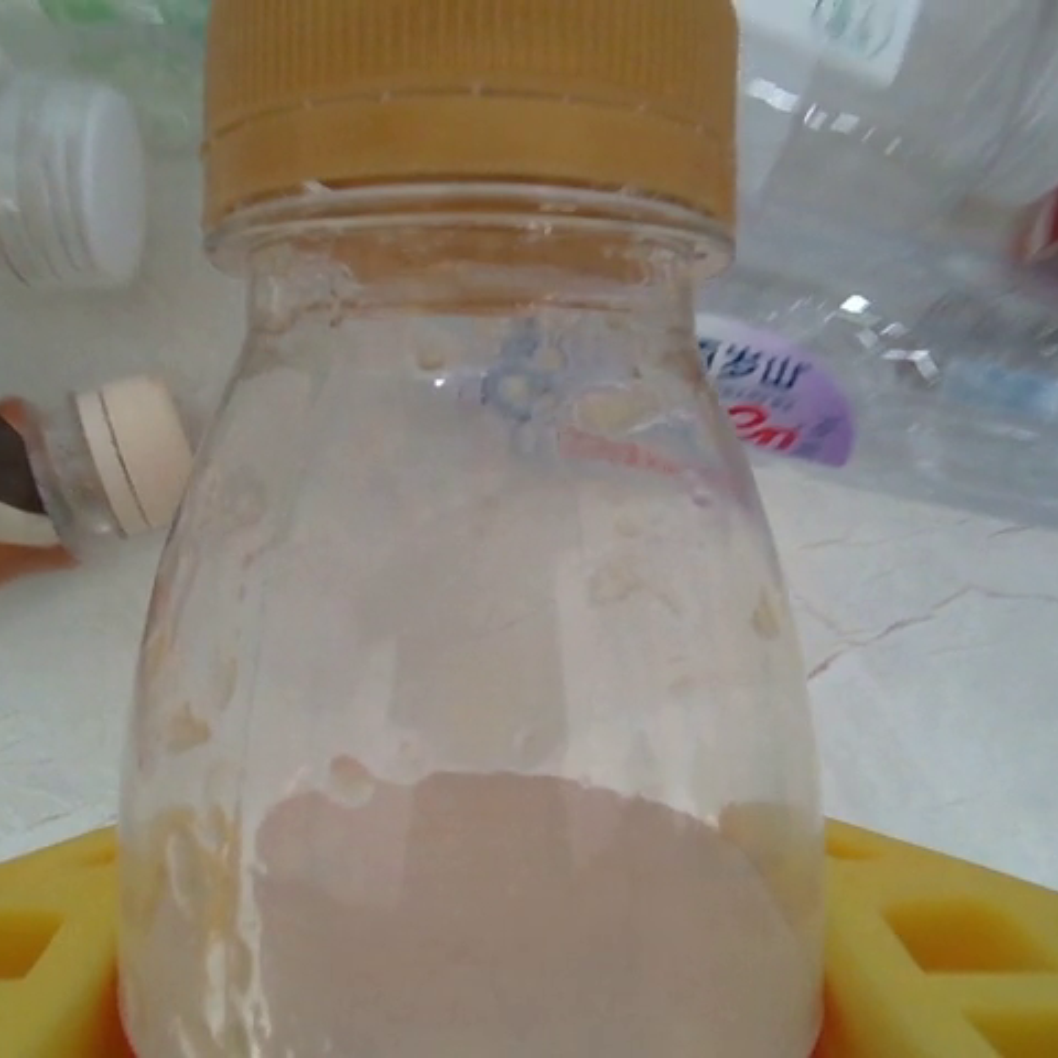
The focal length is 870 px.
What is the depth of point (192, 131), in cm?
20.8
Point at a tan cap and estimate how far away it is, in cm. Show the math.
Position in the image: (131, 424)
Edges: (98, 468), (186, 438)
Size in pixels = √((186 − 98)² + (468 − 438)²) = 93 px
Real size ≈ 1.8 cm
Distance = focal length × real size ÷ size in pixels = 870 × 1.8 ÷ 93 = 16.8 cm
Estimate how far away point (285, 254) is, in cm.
6.0
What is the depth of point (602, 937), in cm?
4.8
